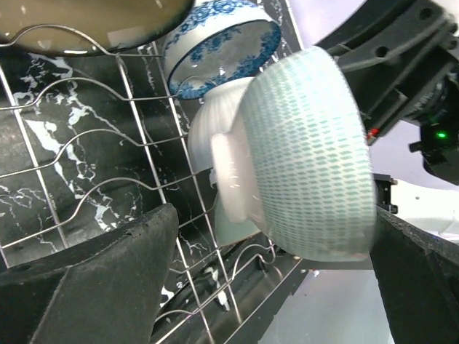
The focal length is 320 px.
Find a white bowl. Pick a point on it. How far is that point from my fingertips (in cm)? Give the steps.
Where the fingertips would meet: pixel (270, 210), depth ≈ 14.9 cm
White bowl: pixel (215, 115), depth ≈ 25.5 cm
Forward = object depth - fingertip depth = 25.5 - 14.9 = 10.6 cm
Right of the fingertips ≈ -4.6 cm
Down from the fingertips ≈ -6.4 cm
Straight-line distance = sqrt(forward^2 + right^2 + down^2) = sqrt(10.6^2 + (-4.6)^2 + (-6.4)^2) = 13.2 cm
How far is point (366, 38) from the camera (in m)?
0.203
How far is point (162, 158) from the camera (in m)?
0.326
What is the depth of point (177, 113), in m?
0.350
